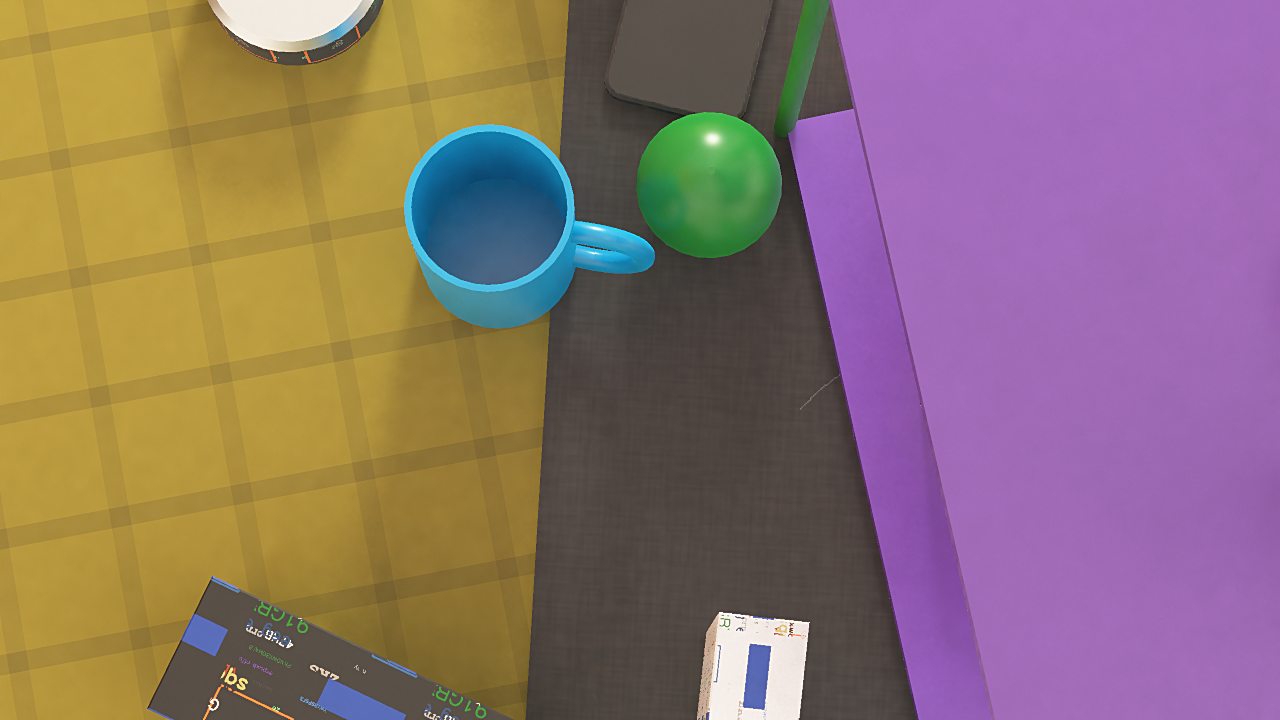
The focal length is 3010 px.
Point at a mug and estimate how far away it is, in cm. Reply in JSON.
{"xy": [505, 227], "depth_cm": 140.4}
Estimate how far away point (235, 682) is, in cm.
127.9
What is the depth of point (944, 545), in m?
1.380
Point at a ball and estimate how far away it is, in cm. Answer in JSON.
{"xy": [709, 185], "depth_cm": 134.4}
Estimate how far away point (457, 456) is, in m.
1.395
